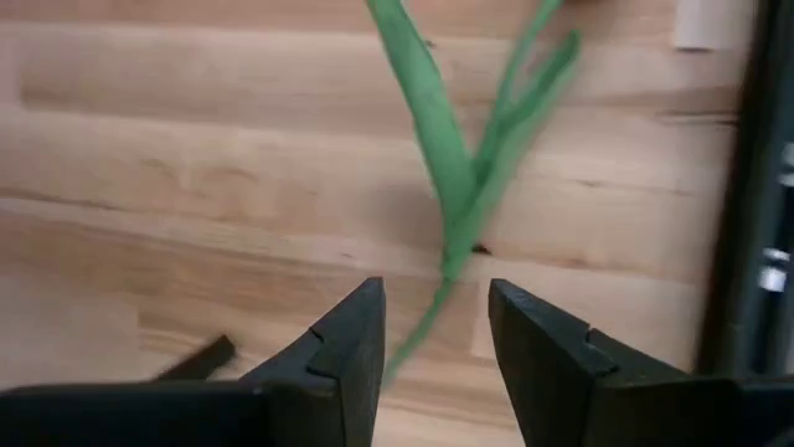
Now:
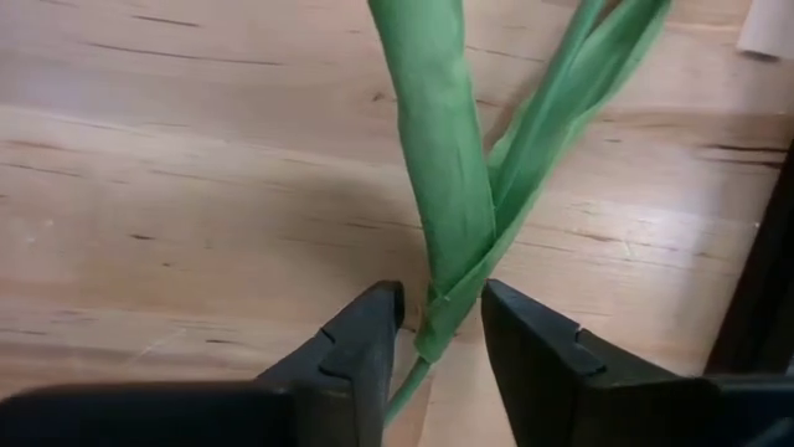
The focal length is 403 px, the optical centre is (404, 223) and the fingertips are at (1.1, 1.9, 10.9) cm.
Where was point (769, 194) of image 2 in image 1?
[726, 145]
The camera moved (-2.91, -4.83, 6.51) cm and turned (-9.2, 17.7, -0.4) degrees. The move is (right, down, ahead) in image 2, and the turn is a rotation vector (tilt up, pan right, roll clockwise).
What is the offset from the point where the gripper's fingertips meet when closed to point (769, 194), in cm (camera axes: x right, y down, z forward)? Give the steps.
Same point in image 1: (726, 145)
Lens distortion: small
With the camera's turn undone = (726, 145) rotated by (9.2, -17.7, 0.4) degrees = (567, 96)
Shift in x = 567 − 769 = -202 px
Pixels from centre = 567 − 404 = 163 px
Depth = (focal length × move right − pixels from centre × move ahead) / shift = (403 × (-2.91) − 163 × 6.51) / (-202) = (-1172.73 − 1061.13) / (-202) = -2233.86 / (-202) = 11.1 cm
Right of the camera = (x − centre x) × depth / focal length = (769 − 404) × 11.1 / 403 = 10.1 cm
Down from the camera = (y − centre y) × depth / focal length = (194 − 223) × 11.1 / 403 = -0.8 cm
Offset = (right, down, depth) − fingertips = (10.1, -0.8, 11.1) − (1.1, 1.9, 10.9) = (9.0, -2.7, 0.2) cm
Between the fingers? no
